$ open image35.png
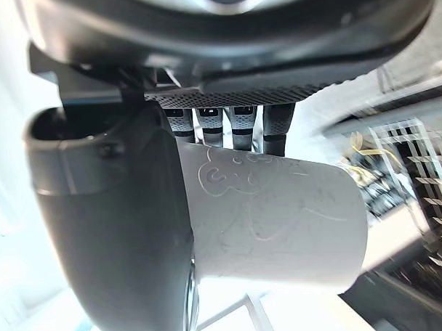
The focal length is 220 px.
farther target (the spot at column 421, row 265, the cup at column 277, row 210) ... spot at column 421, row 265
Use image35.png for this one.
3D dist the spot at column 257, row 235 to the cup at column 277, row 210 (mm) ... 13
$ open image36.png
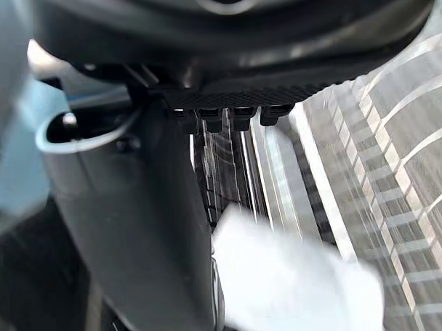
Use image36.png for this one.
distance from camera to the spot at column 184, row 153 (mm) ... 68
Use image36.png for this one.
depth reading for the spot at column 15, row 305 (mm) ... 140
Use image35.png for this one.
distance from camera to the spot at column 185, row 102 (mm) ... 84
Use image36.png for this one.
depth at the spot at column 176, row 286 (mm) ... 63
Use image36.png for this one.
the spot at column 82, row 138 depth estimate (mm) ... 48
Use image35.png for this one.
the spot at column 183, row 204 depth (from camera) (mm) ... 69
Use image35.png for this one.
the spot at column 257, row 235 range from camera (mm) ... 84
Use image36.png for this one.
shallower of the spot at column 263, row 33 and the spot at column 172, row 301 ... spot at column 263, row 33
